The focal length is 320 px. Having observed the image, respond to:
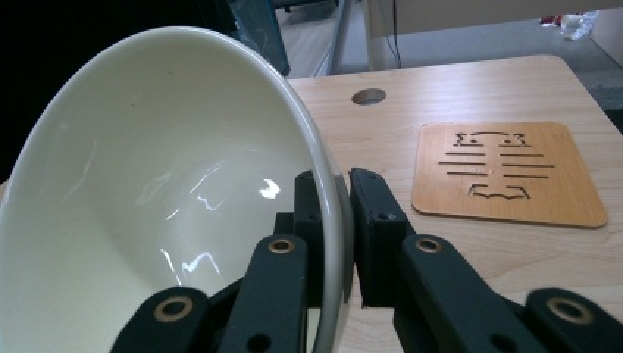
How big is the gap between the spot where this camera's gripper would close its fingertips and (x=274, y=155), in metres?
0.063

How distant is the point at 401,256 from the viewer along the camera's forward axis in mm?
71

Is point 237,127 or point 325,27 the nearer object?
point 237,127

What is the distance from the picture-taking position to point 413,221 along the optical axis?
27.5cm

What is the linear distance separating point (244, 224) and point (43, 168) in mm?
107

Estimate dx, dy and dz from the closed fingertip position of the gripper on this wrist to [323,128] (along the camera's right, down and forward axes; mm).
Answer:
(9, -69, 307)

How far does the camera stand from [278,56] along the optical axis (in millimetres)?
2038

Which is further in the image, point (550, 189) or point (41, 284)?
point (550, 189)

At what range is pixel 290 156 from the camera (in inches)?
6.30

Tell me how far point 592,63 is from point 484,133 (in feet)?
5.891

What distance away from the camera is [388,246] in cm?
7.5

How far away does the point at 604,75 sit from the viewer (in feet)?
4.842

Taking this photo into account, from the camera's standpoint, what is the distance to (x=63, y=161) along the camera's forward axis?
0.167 m

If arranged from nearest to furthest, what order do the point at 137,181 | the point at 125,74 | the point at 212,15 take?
1. the point at 125,74
2. the point at 137,181
3. the point at 212,15

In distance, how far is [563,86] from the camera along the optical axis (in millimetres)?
378

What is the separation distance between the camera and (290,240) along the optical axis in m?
0.073

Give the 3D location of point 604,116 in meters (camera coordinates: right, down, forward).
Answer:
(0.299, -0.060, 0.323)

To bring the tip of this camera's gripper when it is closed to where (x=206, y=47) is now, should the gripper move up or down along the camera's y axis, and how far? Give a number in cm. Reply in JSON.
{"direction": "up", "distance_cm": 5.6}

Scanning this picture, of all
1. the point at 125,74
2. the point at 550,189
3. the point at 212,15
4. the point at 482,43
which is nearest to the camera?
the point at 125,74

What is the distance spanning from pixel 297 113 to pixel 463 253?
0.211 meters

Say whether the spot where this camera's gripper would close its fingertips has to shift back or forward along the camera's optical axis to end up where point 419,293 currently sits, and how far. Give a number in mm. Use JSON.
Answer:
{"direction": "back", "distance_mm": 51}

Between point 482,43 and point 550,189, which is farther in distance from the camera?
point 482,43

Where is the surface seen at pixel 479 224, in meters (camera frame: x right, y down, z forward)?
(0.137, 0.039, 0.258)

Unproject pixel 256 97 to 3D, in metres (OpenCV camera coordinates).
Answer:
(-0.025, -0.036, 0.146)

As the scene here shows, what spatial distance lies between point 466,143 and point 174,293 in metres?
0.335

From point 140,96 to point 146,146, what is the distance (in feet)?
0.095

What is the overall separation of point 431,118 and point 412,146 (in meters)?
0.059
